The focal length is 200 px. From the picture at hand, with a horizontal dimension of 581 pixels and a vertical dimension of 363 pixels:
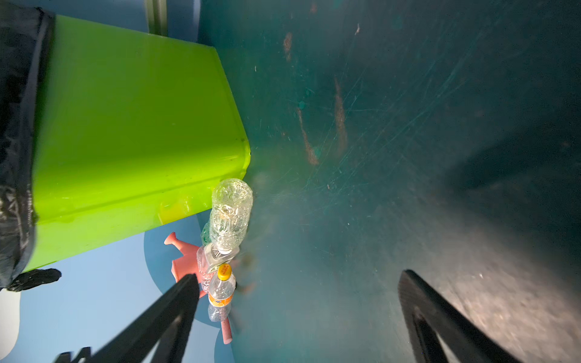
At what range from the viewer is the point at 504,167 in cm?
9.0

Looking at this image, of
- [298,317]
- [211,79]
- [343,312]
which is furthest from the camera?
[211,79]

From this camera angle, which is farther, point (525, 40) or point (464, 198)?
point (464, 198)

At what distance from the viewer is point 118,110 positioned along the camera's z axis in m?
0.231

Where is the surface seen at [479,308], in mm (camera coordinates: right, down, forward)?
(98, 69, 105)

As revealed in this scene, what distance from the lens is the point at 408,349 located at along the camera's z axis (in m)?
0.143

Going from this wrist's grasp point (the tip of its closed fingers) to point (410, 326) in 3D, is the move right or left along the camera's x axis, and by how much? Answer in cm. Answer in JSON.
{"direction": "right", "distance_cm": 4.8}

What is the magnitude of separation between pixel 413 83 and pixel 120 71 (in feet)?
1.052

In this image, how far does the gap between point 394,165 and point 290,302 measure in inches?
9.36

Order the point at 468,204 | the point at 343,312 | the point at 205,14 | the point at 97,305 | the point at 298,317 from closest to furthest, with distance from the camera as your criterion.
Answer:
the point at 468,204
the point at 343,312
the point at 298,317
the point at 205,14
the point at 97,305

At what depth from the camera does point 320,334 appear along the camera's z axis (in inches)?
9.09

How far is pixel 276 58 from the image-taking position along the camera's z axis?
0.218m

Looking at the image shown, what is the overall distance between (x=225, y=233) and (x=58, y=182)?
190mm

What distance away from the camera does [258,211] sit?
0.319 metres

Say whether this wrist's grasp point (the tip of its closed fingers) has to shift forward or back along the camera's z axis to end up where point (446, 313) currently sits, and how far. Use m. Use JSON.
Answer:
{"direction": "back", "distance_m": 0.029}

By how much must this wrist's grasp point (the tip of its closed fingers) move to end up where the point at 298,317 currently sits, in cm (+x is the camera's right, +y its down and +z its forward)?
(1.0, 13.5, 17.1)

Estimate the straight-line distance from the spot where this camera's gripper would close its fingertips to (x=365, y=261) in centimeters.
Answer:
9.3

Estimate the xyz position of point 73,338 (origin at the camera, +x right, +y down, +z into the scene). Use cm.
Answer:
(-65.0, 47.7, 60.2)

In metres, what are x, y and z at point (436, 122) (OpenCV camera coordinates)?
(0.077, -0.023, 0.108)

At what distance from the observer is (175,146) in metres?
0.248

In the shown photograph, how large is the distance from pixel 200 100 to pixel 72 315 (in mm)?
815

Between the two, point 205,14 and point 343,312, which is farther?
point 205,14

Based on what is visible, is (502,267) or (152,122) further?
(152,122)

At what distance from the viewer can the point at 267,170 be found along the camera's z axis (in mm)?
271

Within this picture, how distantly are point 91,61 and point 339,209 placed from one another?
1.059 ft

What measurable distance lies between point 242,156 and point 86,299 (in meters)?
0.792

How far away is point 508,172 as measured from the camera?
0.292 ft
